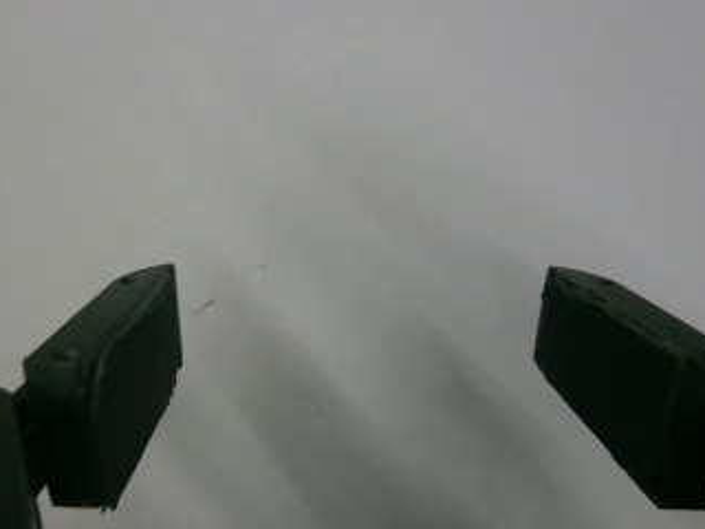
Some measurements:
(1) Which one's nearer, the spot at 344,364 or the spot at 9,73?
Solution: the spot at 344,364
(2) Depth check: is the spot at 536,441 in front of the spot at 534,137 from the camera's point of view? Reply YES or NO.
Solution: YES
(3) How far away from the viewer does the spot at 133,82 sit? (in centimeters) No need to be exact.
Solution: 16 cm
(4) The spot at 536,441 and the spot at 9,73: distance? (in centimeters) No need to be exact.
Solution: 21 cm
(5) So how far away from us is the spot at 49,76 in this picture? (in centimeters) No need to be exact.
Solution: 16 cm
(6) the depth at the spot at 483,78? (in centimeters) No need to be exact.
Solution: 16 cm
